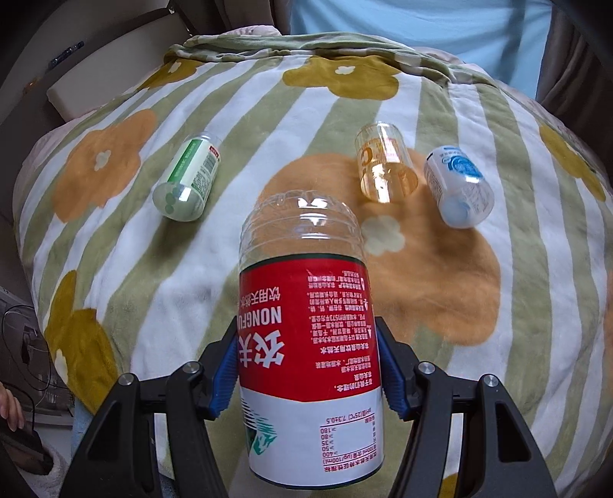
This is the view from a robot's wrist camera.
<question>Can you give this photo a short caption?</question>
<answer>Gripper holding a bottle above floral bedding</answer>
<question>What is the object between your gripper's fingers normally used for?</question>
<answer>Holding drinking water</answer>
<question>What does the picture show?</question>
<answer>A black and blue gripper holds an upside-down clear bottle with a red and white label over green-and-white striped floral bedding, where three smaller containers are lying.</answer>
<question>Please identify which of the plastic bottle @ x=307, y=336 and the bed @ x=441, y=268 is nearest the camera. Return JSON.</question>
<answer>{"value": "plastic bottle"}</answer>
